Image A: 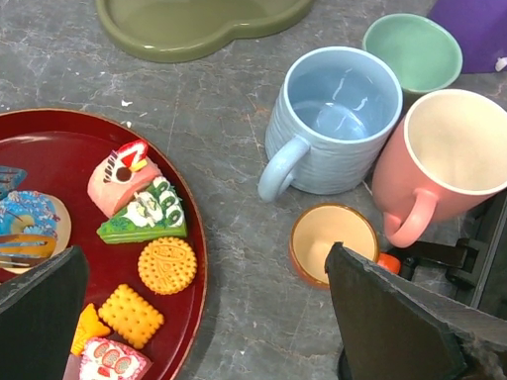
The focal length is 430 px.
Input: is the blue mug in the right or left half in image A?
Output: Right.
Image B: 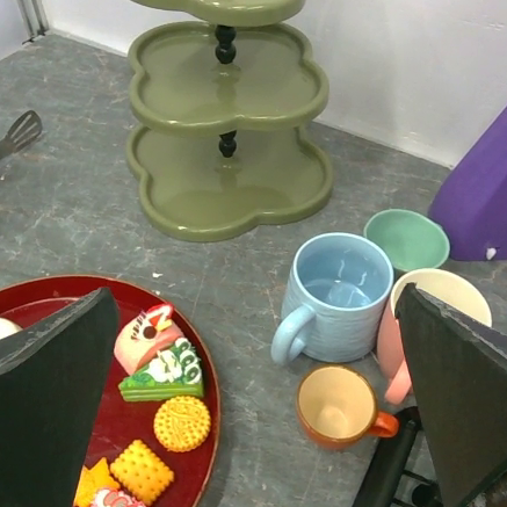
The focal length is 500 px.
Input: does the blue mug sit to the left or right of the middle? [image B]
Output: Right.
